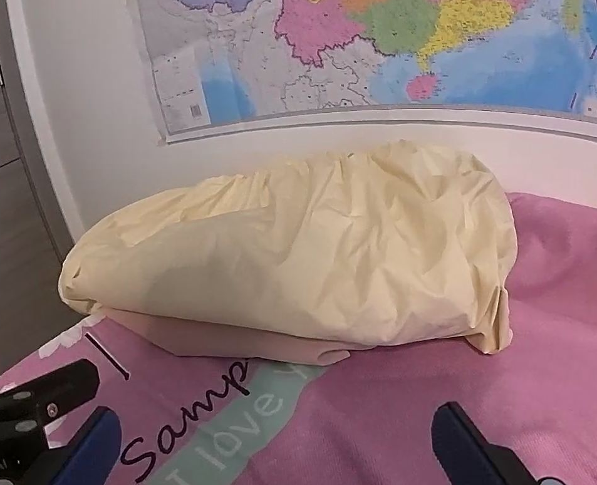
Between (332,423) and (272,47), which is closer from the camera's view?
(332,423)

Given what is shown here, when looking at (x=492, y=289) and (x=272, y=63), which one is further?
(x=272, y=63)

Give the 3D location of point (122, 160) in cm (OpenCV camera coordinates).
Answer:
(-41.2, -20.7, 83.3)

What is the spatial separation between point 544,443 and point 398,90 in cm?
36.4

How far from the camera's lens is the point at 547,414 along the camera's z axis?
0.187m

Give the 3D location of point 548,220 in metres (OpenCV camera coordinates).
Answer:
(0.261, -0.032, 0.341)

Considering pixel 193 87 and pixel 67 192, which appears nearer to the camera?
pixel 193 87

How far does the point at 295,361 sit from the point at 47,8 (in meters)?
1.049

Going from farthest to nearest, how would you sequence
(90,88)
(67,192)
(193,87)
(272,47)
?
(67,192) > (90,88) > (193,87) > (272,47)

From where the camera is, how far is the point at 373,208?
0.281m

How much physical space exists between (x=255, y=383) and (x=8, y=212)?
1226mm

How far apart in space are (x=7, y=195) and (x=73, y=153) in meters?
0.315

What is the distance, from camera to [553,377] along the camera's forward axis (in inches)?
8.30

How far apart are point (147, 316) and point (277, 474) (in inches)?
7.59

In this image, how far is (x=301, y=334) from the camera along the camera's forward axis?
0.254m

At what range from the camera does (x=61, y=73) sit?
0.810m

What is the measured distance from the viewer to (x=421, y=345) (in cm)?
27.7

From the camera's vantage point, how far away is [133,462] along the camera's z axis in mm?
209

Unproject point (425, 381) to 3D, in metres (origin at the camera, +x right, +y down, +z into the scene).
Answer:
(0.088, 0.093, 0.241)

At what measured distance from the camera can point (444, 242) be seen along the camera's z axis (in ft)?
0.812

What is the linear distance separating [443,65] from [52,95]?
3.483 feet

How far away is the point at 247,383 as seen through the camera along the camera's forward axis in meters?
0.269

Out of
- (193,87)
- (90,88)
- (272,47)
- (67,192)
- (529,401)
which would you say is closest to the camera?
(529,401)
